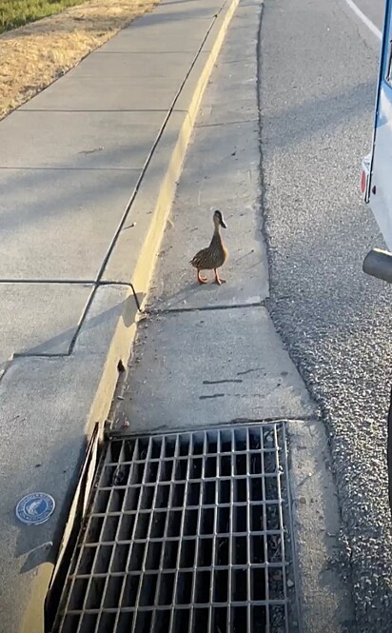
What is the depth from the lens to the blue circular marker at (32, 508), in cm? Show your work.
Edge pixels: (15, 508), (55, 508)
Actual size across the line of sight: about 14.5 cm
Apparent size = 55 - 15 = 40 px
Focal length: about 690 px
Depth = focal length * actual size / apparent size = 690 * 14.5 / 40 = 250.1 cm
